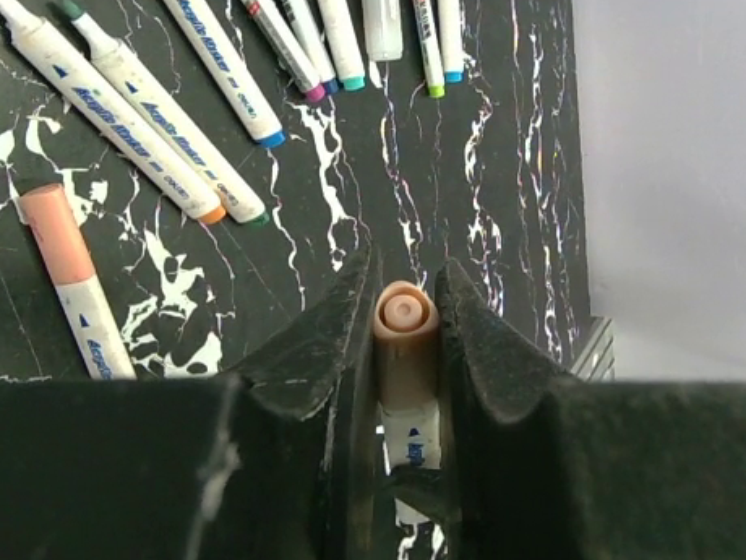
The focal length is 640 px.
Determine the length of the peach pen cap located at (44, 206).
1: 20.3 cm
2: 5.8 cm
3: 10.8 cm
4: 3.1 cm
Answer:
4
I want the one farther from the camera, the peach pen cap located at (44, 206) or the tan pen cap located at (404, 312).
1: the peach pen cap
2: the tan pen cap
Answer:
1
